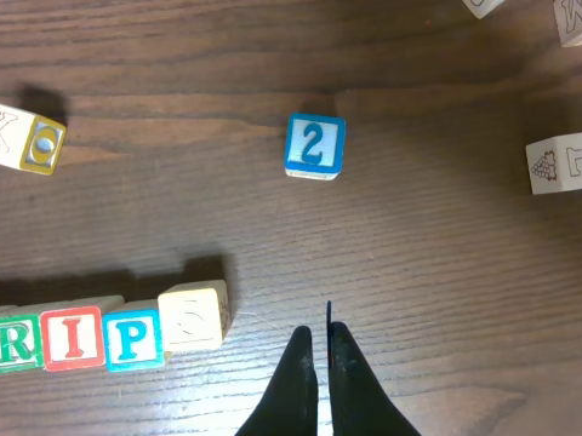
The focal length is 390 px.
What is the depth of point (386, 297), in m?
0.235
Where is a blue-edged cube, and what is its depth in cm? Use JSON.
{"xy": [130, 322], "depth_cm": 19.8}
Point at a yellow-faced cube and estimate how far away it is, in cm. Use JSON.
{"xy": [195, 316], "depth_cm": 20.0}
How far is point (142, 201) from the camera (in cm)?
23.0
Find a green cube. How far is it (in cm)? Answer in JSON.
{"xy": [12, 343], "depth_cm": 19.5}
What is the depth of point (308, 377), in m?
0.070
